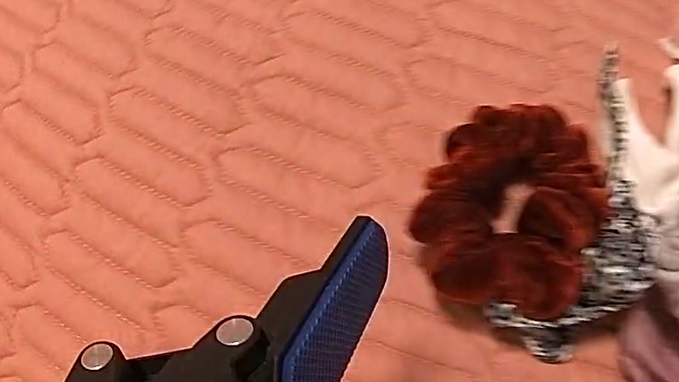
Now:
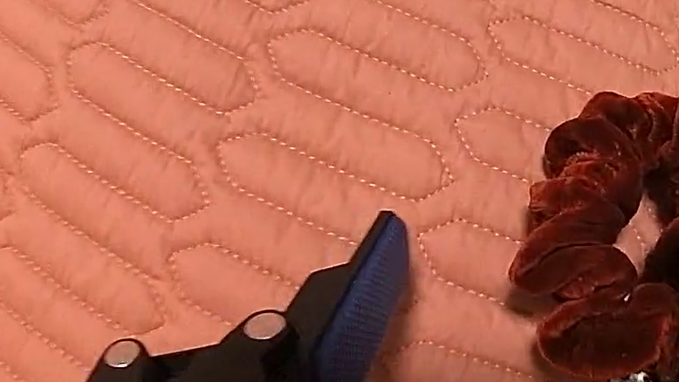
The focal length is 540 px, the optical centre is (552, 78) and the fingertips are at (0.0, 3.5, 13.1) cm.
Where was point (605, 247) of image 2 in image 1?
[468, 207]
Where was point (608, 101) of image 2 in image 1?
[484, 111]
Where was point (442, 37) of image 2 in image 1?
[375, 77]
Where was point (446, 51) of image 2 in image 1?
[377, 86]
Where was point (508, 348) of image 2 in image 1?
[417, 292]
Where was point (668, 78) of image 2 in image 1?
[549, 94]
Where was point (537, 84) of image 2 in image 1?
[442, 105]
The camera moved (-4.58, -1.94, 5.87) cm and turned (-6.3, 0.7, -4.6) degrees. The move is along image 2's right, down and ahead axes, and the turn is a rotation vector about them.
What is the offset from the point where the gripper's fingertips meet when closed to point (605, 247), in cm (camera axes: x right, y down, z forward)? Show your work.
Match in image 1: (468, 207)
Lens distortion: small
Corrected for the turn = (468, 207) rotated by (6.3, -0.7, 4.6) degrees = (455, 139)
Parallax in x = 455 - 605 = -150 px
Pixels from centre = 455 - 552 = -97 px
Depth = (focal length * move right - pixels from centre * move ahead) / parallax = (540 * (-4.58) - (-97) * 5.87) / (-150) = (-2473.2 - (-569.39)) / (-150) = -1903.81 / (-150) = 12.7 cm
Right of the camera = (x - centre x) * depth / focal length = (605 - 552) * 12.7 / 540 = 1.2 cm
Down from the camera = (y - centre y) * depth / focal length = (247 - 78) * 12.7 / 540 = 4.0 cm
From the fingertips = (right, down, depth) - fingertips = (1.2, 4.0, 12.7) - (0.0, 3.5, 13.1) = (1.2, 0.5, -0.4) cm
Between the fingers? yes
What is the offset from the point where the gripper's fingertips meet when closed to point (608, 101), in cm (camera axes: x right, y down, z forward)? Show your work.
Match in image 1: (484, 111)
Lens distortion: small
Corrected for the turn = (484, 111) rotated by (6.3, -0.7, 4.6) degrees = (477, 46)
Parallax in x = 477 - 608 = -131 px
Pixels from centre = 477 - 552 = -75 px
Depth = (focal length * move right - pixels from centre * move ahead) / parallax = (540 * (-4.58) - (-75) * 5.87) / (-131) = (-2473.2 - (-440.25)) / (-131) = -2032.95 / (-131) = 15.5 cm
Right of the camera = (x - centre x) * depth / focal length = (608 - 552) * 15.5 / 540 = 1.6 cm
Down from the camera = (y - centre y) * depth / focal length = (101 - 78) * 15.5 / 540 = 0.7 cm
From the fingertips = (right, down, depth) - fingertips = (1.6, 0.7, 15.5) - (0.0, 3.5, 13.1) = (1.6, -2.8, 2.4) cm
Between the fingers? no
